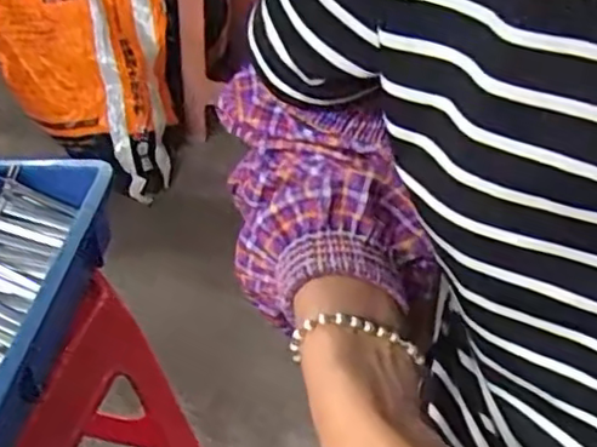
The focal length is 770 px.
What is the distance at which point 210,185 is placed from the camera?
154.7 cm

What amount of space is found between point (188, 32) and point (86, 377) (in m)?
0.991

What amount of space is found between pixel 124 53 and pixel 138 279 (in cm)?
42.2

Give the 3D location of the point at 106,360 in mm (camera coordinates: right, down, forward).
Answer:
(-169, 121, 669)

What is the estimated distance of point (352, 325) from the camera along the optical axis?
1.070ft

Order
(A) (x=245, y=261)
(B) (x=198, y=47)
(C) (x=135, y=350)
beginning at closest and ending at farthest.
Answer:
(A) (x=245, y=261) < (C) (x=135, y=350) < (B) (x=198, y=47)

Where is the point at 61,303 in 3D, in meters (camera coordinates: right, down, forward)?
(-0.183, 0.062, 0.585)

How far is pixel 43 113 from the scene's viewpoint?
1432 millimetres

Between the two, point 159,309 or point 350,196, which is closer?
point 350,196

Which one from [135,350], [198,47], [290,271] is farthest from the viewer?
[198,47]

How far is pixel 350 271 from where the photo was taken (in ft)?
1.145

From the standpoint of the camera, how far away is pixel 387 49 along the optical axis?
11.65 inches

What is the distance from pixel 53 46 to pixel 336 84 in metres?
1.190

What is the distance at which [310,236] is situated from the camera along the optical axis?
36.3 cm

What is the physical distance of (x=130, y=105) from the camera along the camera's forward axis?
1.421 meters

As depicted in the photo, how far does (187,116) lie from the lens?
1527mm

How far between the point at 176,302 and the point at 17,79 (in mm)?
513

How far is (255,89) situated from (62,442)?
1.145ft

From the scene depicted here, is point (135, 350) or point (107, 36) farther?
point (107, 36)

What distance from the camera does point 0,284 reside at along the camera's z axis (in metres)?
0.643

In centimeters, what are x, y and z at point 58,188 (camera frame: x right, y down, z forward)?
(-22.0, -3.2, 69.7)

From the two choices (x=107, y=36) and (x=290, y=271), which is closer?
(x=290, y=271)

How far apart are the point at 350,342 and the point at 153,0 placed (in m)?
1.258
